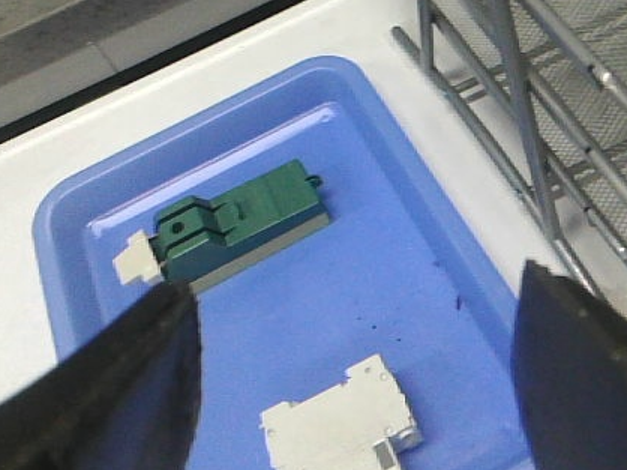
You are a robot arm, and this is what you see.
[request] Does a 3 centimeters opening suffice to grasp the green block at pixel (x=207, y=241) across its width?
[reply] No
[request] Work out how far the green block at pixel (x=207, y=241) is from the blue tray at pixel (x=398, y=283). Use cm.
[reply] Approximately 12.3 centimeters
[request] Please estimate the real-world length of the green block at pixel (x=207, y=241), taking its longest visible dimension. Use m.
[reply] Approximately 0.114 meters
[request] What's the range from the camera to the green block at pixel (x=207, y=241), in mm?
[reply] Approximately 459 millimeters
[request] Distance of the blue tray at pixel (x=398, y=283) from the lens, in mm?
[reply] Approximately 465 millimeters
